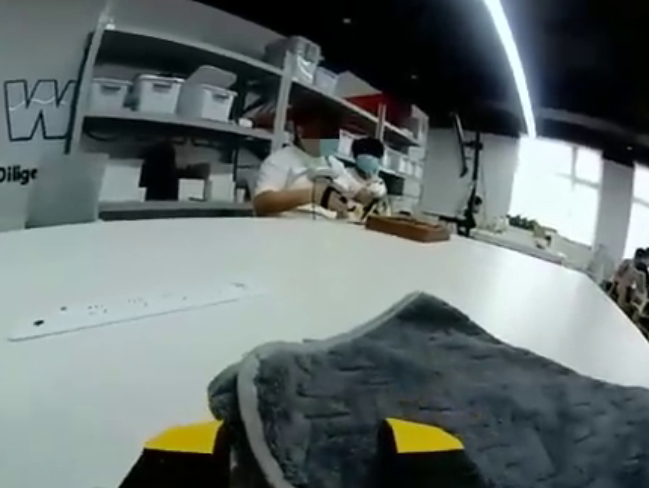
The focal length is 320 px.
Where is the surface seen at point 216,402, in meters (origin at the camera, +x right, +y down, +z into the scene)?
(-0.048, 0.070, 0.125)

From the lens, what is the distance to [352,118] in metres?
3.445

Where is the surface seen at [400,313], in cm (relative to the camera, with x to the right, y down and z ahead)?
(6.5, 5.7, 26.1)

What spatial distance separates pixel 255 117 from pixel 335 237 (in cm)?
239.4

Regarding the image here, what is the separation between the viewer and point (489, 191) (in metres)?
5.214

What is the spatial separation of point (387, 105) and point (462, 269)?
4.390 metres

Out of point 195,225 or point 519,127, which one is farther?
point 519,127

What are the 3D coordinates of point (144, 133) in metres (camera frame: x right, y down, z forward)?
(-1.381, -0.911, 2.118)

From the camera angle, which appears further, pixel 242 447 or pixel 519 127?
pixel 519 127

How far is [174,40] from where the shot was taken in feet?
5.110

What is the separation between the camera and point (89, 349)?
0.173 m

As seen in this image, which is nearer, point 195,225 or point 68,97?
point 195,225

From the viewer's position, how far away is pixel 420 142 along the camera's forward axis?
15.007 feet

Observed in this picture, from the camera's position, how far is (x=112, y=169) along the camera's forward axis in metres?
1.691

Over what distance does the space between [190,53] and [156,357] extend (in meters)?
2.293

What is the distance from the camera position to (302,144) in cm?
153.7

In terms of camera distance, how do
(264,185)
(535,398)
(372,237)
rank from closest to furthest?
(535,398) < (372,237) < (264,185)

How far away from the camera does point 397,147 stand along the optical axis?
4.723 m

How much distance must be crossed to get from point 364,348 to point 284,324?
0.101 m

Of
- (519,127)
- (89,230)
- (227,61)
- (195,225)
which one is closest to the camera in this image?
(89,230)

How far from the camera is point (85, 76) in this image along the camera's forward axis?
1.216 metres

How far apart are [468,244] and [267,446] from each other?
145.9 cm

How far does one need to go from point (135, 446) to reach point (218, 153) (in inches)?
114.64
